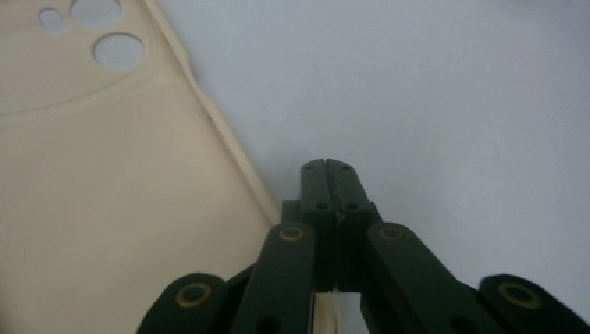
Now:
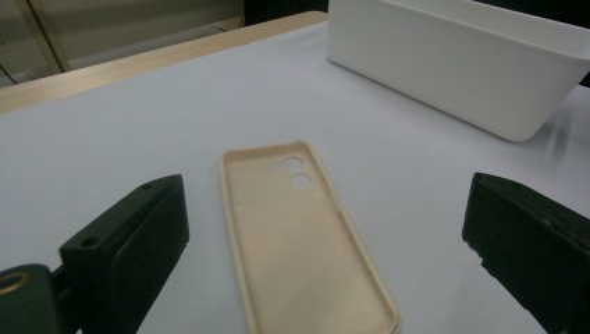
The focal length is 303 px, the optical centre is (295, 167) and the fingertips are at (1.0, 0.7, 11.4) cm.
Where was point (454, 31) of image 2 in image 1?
out of view
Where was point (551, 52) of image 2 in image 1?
out of view
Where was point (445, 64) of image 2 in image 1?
out of view
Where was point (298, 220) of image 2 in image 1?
[123, 142]
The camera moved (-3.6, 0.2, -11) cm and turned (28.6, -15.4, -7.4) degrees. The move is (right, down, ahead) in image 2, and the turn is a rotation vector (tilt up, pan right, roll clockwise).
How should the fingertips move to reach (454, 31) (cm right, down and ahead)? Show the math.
Match in image 1: out of view, so can't triangulate
Estimated depth: about 28.8 cm
Right of the camera: about 15.3 cm
Down from the camera: about -13.1 cm
Offset = (right, down, depth) - fingertips = (15.3, -13.1, 28.8) - (1.0, 0.7, 11.4) = (14.3, -13.8, 17.4) cm
Between the fingers? no
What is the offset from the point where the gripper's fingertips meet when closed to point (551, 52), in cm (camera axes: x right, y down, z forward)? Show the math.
Match in image 1: out of view, so can't triangulate
Estimated depth: about 24.7 cm
Right of the camera: about 21.1 cm
Down from the camera: about -9.5 cm
Offset = (right, down, depth) - fingertips = (21.1, -9.5, 24.7) - (1.0, 0.7, 11.4) = (20.1, -10.2, 13.3) cm
Between the fingers? no
